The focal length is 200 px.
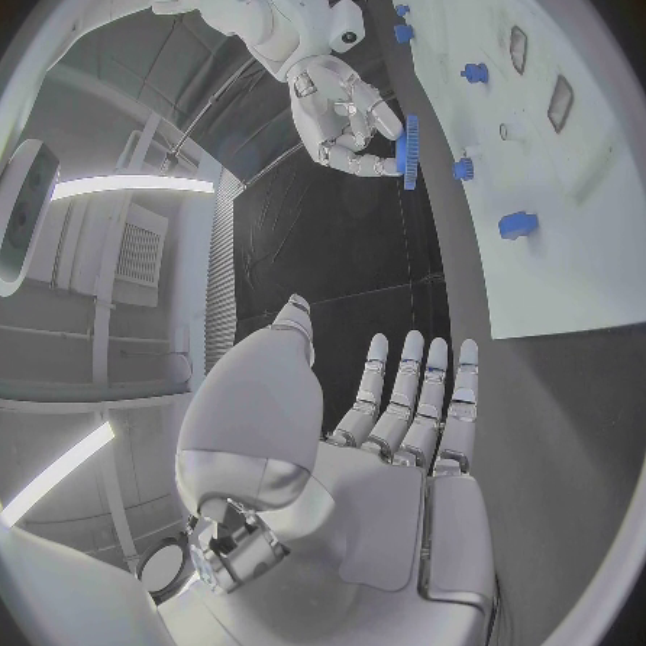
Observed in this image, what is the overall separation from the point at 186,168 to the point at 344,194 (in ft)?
7.68

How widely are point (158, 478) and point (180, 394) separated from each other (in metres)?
1.20

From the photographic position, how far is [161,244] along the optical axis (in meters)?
1.77

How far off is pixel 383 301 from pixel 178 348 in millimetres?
2168

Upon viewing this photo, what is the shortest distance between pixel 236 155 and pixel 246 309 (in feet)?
2.92

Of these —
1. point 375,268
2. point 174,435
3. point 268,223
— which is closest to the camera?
point 375,268

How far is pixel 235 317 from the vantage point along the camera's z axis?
4.841 ft

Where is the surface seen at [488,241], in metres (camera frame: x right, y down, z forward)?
(0.153, -0.062, 0.141)

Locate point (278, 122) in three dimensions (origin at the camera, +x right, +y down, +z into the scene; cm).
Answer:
(-26.3, -98.7, 97.0)

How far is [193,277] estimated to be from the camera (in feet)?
6.09

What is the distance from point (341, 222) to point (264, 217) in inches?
24.38

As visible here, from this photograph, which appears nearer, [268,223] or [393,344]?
[393,344]

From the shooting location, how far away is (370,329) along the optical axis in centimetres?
80.8

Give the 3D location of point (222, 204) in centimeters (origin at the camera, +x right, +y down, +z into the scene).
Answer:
(-101.9, -97.6, 174.7)

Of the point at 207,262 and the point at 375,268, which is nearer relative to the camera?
the point at 375,268

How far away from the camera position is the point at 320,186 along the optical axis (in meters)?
0.97

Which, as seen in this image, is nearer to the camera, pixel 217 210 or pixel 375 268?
pixel 375 268

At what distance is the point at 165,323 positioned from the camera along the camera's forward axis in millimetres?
2008

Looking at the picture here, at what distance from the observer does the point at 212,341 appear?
1672 mm

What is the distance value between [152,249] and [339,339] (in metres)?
2.26

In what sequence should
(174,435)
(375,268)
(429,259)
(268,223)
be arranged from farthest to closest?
(174,435)
(268,223)
(375,268)
(429,259)

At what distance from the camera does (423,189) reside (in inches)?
25.71

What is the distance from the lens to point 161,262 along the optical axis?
1898 millimetres
